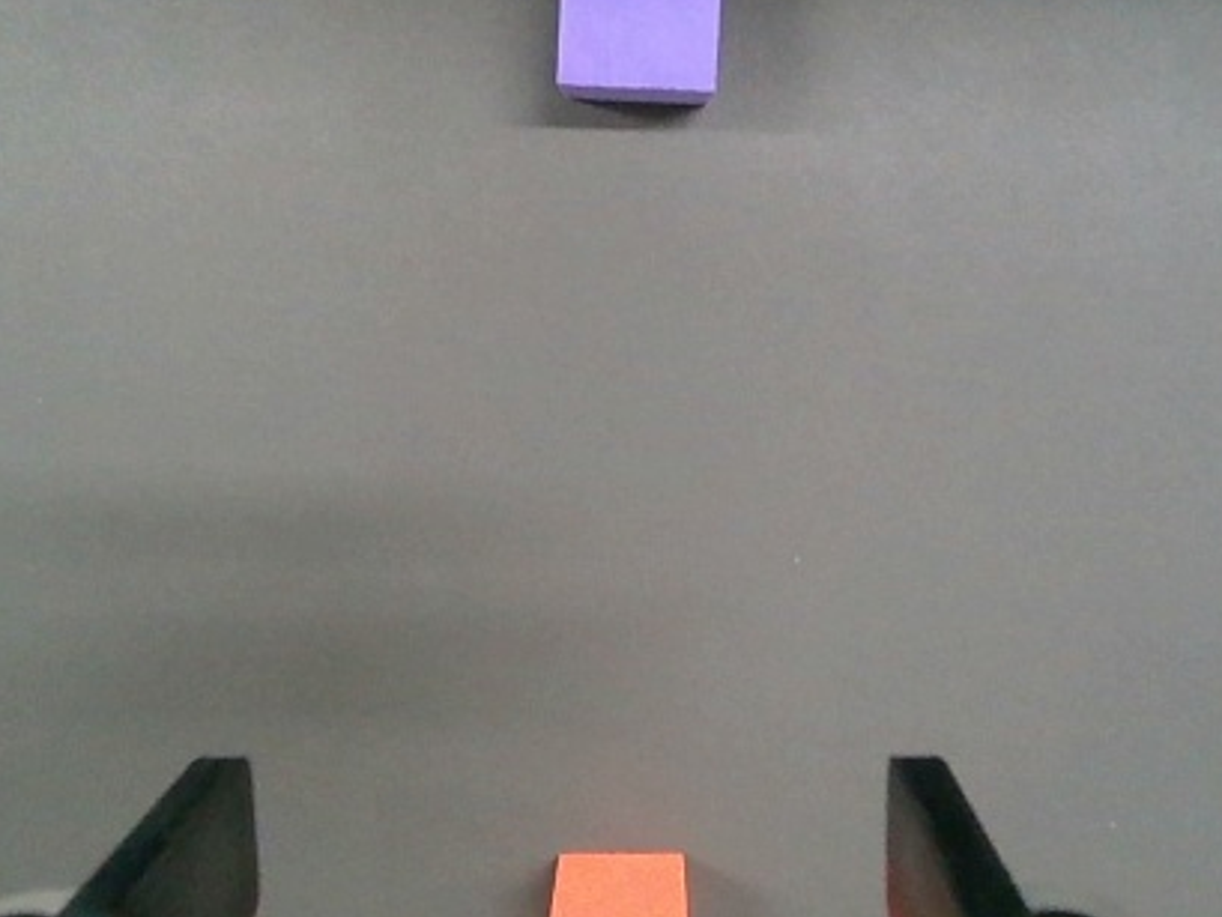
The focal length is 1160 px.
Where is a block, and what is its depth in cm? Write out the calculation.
Position in the image: (637, 31)
Opposite edges: (558, 12), (717, 17)
Apparent size = sqrt((717 - 558)^2 + (17 - 12)^2) = 159 px
True size: about 6.1 cm
Depth = focal length * true size / apparent size = 1160 * 6.1 / 159 = 44.5 cm
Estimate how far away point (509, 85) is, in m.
0.50
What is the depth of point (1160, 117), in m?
0.50
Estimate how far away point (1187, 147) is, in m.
0.50
